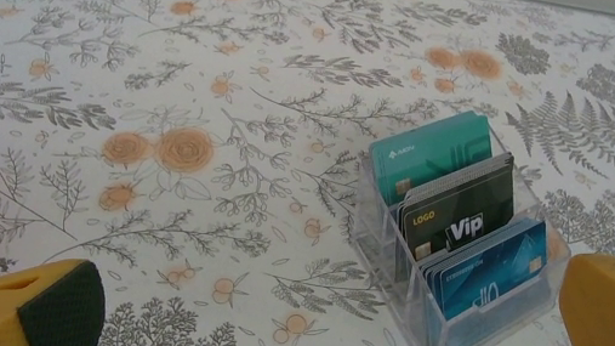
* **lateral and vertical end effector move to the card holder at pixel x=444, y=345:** Right: 6.5 cm, down: 16.0 cm
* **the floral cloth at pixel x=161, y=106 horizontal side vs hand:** Left
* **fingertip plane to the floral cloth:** 26.0 cm
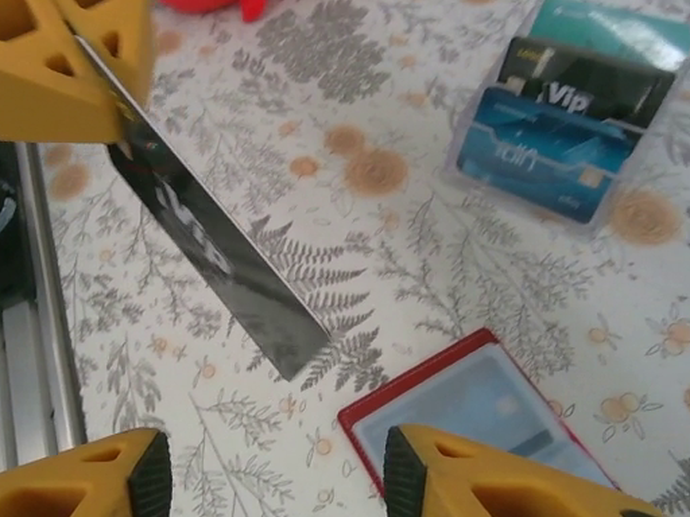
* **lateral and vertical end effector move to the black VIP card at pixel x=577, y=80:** Right: 18.8 cm, up: 2.7 cm
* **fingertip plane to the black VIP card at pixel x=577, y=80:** 27.6 cm
